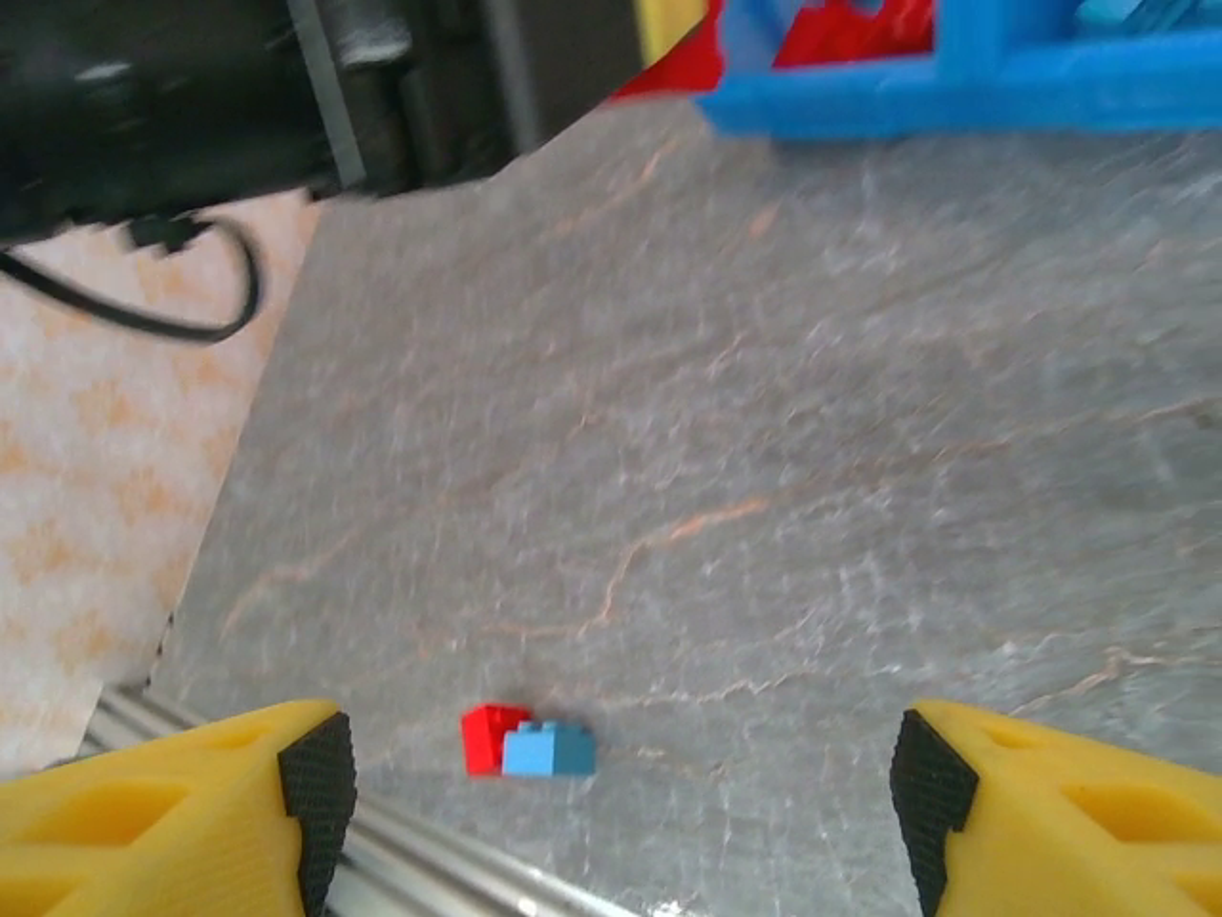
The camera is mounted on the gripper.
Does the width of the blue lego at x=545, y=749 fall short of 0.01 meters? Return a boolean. false
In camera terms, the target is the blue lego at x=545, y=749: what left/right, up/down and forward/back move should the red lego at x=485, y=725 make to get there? 0.032 meters to the right, 0.003 meters down and 0.024 meters back
